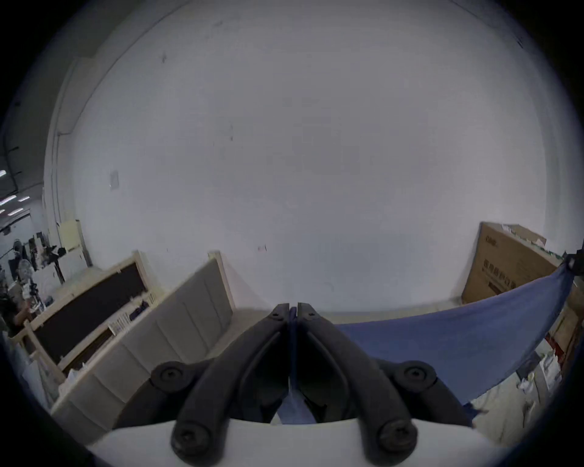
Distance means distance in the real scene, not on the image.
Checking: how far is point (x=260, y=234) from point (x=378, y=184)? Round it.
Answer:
Approximately 59 cm
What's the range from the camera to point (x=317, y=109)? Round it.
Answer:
Approximately 61 cm
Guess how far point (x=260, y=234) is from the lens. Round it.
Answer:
Approximately 83 cm
